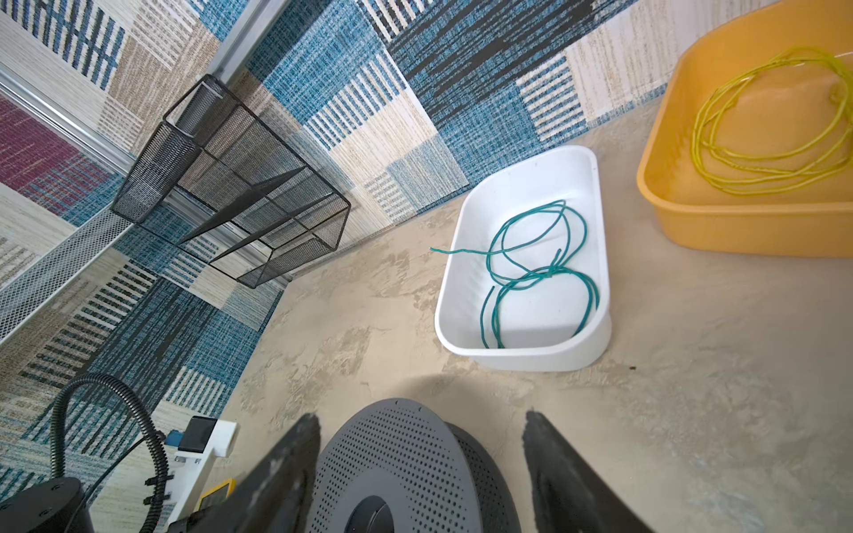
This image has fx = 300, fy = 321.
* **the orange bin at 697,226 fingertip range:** 27 cm
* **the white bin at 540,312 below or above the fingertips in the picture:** above
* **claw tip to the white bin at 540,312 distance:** 26 cm
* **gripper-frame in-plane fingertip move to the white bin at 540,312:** 13 cm to the right, 10 cm down
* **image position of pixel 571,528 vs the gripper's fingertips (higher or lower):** lower
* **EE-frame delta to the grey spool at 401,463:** 1 cm to the left, 16 cm down, 9 cm forward
